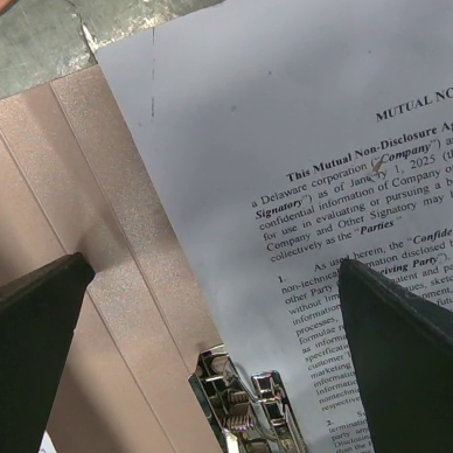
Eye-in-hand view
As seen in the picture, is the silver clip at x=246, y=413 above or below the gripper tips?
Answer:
Below.
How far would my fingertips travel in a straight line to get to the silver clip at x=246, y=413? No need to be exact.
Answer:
7 centimeters.
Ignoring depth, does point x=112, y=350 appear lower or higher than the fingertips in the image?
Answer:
Lower.
